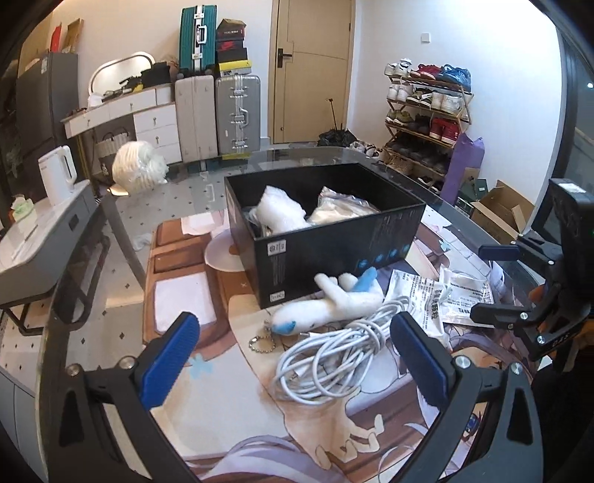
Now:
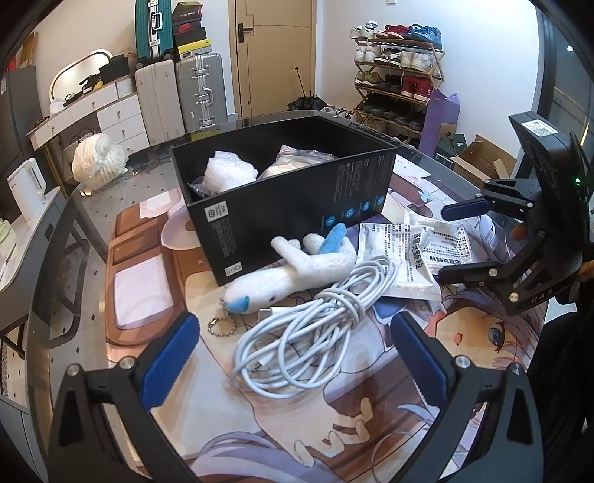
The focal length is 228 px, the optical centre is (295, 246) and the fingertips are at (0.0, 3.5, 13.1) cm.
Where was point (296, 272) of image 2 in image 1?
[335, 305]
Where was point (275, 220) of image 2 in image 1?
[318, 258]
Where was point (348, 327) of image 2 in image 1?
[371, 352]
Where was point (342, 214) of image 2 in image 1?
[373, 259]
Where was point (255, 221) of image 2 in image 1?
[303, 258]
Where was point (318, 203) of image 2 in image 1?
[355, 248]
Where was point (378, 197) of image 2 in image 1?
[404, 245]
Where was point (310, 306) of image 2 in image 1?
[341, 333]
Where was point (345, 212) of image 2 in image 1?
[376, 257]
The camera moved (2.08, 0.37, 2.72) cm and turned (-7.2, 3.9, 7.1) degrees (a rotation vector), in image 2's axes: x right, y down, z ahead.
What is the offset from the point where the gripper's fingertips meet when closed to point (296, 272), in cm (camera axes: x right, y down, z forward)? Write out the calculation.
Same point in image 1: (335, 305)
Lens distortion: too large to triangulate
Estimated depth ≈ 13.4 cm
Right of the camera = (x - centre x) · depth / focal length = (296 - 295) · 13.4 / 228 = 0.1 cm
Down from the camera = (y - centre y) · depth / focal length = (272 - 246) · 13.4 / 228 = 1.5 cm
Offset = (right, down, depth) - fingertips = (0.1, 1.5, 13.4) - (0.0, 3.5, 13.1) = (0.1, -2.0, 0.3) cm
If I closed now, would that point be between the fingertips? no
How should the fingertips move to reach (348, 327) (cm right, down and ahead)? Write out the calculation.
Same point in image 1: (371, 352)
Lens distortion: too large to triangulate
Estimated depth ≈ 12.4 cm
Right of the camera ≈ 3.1 cm
Down from the camera ≈ 4.7 cm
Offset = (right, down, depth) - fingertips = (3.1, 4.7, 12.4) - (0.0, 3.5, 13.1) = (3.1, 1.2, -0.7) cm
If I closed now, would that point be between the fingertips? maybe
